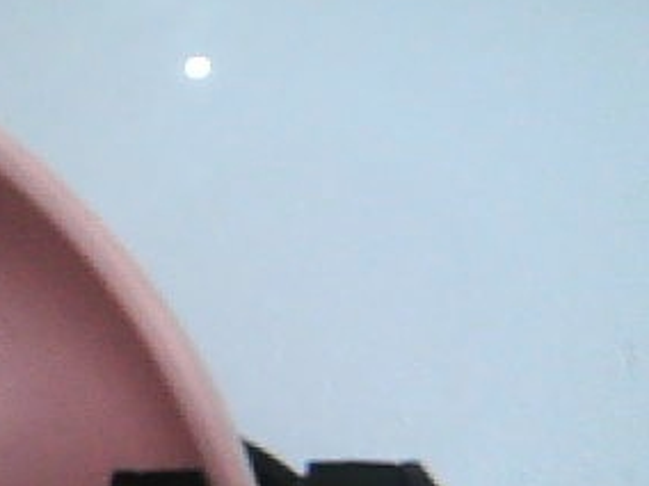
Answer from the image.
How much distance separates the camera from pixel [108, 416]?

14.0 centimeters

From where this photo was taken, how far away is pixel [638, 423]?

41.4 centimeters

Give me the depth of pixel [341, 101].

57.3 centimeters

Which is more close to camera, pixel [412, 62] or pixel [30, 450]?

pixel [30, 450]

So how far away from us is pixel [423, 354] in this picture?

44.0 centimeters

